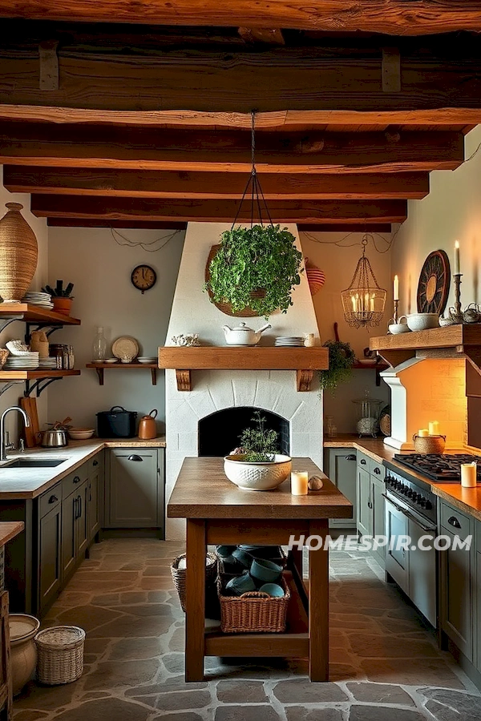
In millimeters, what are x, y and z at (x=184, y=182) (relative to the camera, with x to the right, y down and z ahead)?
(-424, -1356, 4805)

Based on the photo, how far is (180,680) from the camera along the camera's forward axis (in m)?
3.06

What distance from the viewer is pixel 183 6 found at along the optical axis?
2467 mm

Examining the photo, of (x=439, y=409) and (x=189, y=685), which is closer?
(x=189, y=685)

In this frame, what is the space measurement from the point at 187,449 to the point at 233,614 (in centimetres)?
253

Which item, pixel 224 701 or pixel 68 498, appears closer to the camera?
pixel 224 701

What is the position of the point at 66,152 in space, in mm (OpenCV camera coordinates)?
(-1113, -1335, 4055)

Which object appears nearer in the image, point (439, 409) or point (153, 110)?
point (153, 110)

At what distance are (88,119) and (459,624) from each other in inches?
122

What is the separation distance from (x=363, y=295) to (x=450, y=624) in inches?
122

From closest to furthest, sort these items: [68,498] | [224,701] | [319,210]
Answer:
1. [224,701]
2. [68,498]
3. [319,210]

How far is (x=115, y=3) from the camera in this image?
244cm

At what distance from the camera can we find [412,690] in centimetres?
296

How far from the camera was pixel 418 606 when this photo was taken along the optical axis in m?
3.65

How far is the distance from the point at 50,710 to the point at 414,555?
6.95 ft

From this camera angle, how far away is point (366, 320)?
5508mm

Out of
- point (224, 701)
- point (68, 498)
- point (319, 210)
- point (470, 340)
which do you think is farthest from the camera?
point (319, 210)

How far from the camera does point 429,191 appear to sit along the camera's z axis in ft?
16.3

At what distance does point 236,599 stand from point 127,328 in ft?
11.7

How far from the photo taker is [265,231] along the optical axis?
3115 millimetres

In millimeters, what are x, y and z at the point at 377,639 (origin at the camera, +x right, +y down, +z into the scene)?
(766, 1566, 3543)

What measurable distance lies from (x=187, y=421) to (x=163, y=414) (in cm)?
64

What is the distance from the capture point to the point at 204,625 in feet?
9.99
